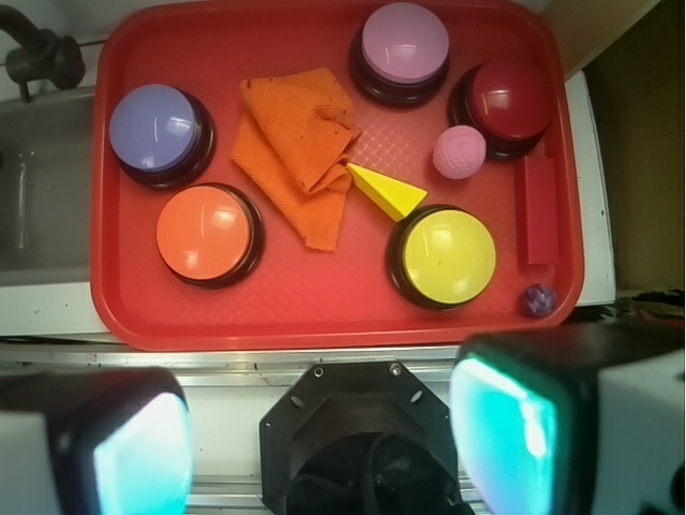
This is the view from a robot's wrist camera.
Input: From the camera, how far is the orange button at column 206, row 230? (in centimeters) Round it.
Output: Maybe 27 cm.
Input: Point to the red tray.
Output: column 323, row 327
Input: Is the pink ball more distant from the camera than 10 cm?
Output: Yes.
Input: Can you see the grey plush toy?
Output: No.
